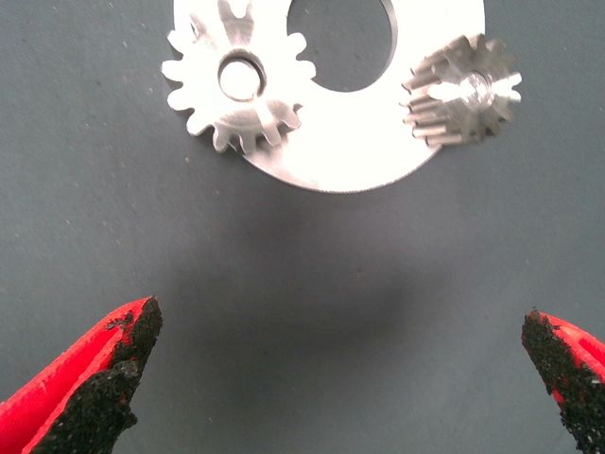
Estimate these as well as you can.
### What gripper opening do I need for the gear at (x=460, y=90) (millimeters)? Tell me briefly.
About 40mm across.

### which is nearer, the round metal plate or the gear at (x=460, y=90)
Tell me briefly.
The gear, it seems.

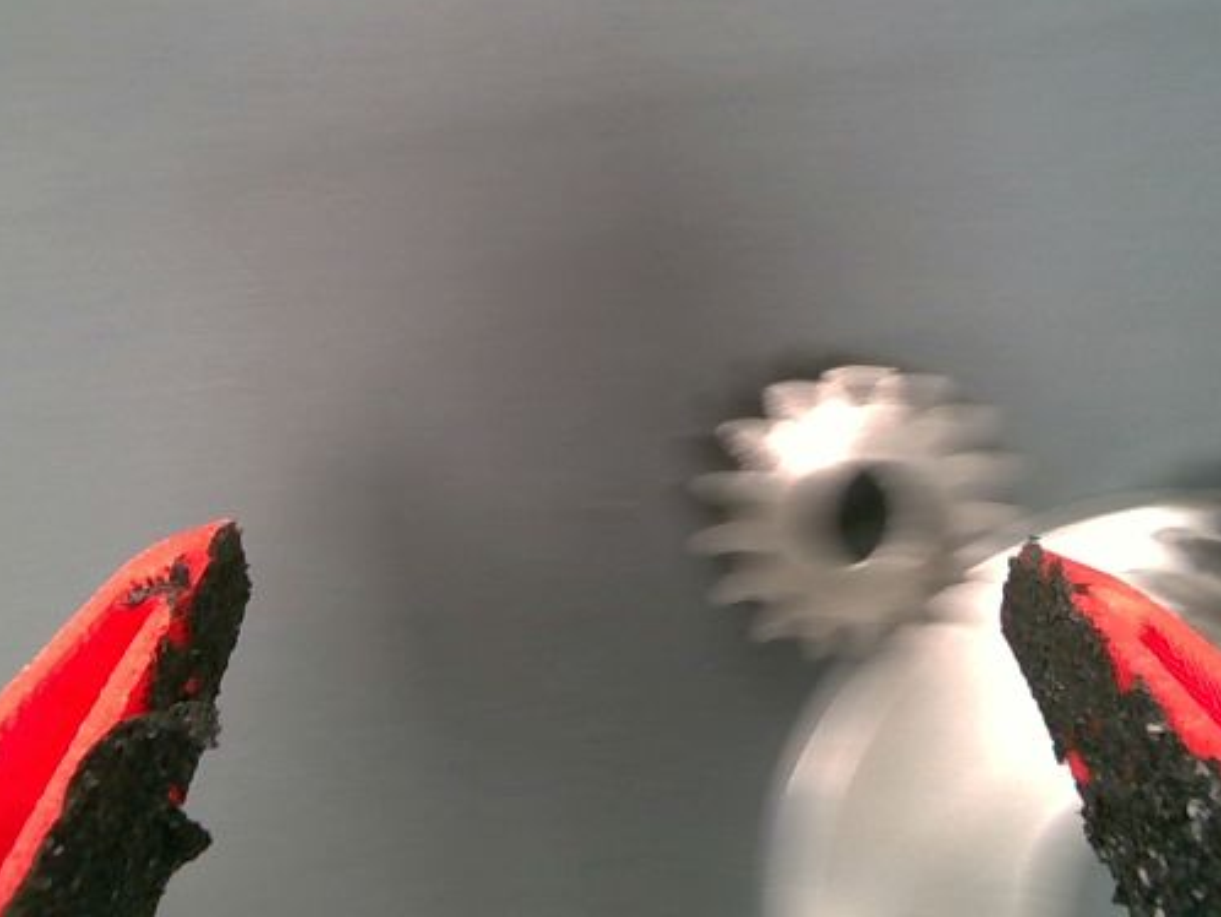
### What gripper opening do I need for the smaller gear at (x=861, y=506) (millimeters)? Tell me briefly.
About 54mm across.

